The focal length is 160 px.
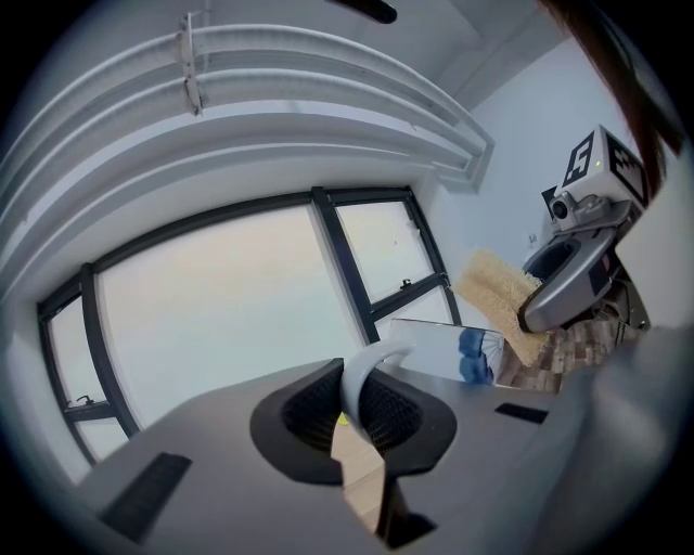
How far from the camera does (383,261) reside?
1180 mm

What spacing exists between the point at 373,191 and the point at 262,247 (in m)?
0.932

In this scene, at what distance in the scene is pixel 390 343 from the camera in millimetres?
95

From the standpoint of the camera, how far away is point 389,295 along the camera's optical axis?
3.712ft

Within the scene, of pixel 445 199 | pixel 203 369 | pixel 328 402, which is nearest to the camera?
pixel 328 402

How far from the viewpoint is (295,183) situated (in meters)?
0.890

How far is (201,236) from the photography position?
2.484 feet

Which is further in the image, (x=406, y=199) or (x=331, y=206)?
(x=406, y=199)

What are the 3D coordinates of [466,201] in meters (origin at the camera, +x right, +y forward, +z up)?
(1.313, 1.455, 0.871)

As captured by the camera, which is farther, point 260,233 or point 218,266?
point 260,233

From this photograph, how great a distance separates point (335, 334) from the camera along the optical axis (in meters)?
0.965

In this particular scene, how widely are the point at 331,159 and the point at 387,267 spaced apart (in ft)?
2.620

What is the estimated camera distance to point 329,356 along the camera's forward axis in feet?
3.017

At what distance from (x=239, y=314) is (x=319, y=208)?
783mm

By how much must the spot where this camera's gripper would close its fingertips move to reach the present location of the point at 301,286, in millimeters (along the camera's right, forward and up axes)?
(-265, 834, 20)

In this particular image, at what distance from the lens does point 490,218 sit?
60.47 inches

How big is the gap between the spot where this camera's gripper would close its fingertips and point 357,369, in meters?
0.026

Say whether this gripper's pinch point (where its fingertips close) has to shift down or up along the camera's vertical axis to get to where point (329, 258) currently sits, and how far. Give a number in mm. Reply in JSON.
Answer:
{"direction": "up", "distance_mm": 197}

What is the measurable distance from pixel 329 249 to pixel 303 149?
0.600 meters

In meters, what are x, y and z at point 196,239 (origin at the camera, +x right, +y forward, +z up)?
(-0.861, 0.745, 0.243)

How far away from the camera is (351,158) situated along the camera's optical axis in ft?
2.798

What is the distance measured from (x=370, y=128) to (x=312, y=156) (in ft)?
1.678

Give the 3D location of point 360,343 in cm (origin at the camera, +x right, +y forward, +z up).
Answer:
(9.3, 102.0, -40.1)

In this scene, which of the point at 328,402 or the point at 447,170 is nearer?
the point at 328,402

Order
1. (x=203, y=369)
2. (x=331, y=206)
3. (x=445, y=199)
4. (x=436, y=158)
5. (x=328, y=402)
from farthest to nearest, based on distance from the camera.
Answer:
(x=436, y=158) > (x=445, y=199) > (x=331, y=206) > (x=203, y=369) > (x=328, y=402)

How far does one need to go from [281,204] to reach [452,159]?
192.9cm

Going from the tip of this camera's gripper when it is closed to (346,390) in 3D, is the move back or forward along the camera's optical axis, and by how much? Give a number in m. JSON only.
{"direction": "back", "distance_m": 0.024}
